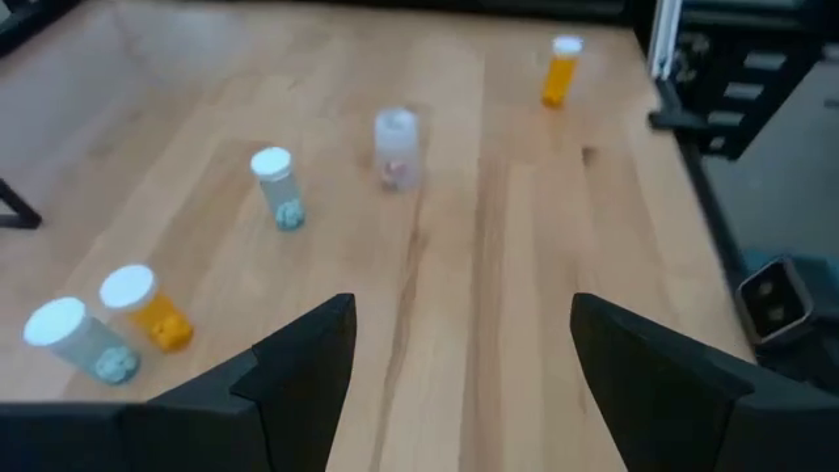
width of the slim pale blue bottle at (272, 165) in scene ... 0.9 inches.
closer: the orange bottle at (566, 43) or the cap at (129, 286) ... The cap.
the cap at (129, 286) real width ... 1.1 inches.
